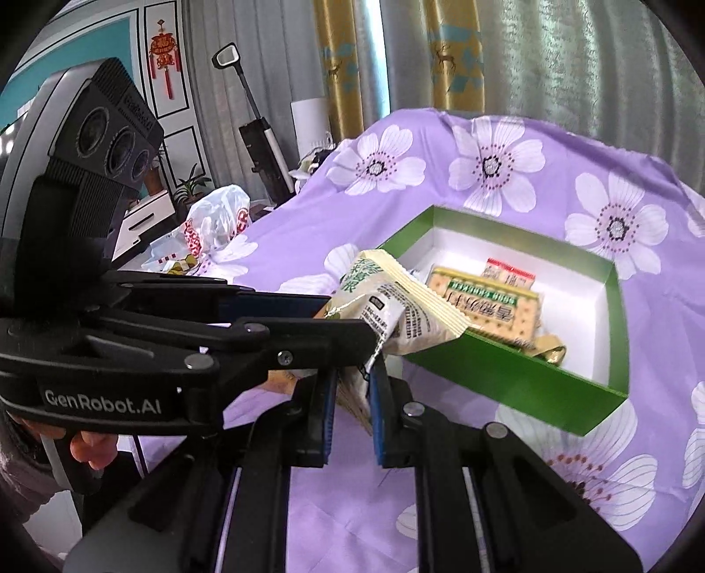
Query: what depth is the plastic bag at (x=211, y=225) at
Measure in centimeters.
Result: 73.6
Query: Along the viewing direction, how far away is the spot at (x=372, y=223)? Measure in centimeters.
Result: 45.0
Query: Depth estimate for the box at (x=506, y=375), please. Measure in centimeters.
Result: 17.5
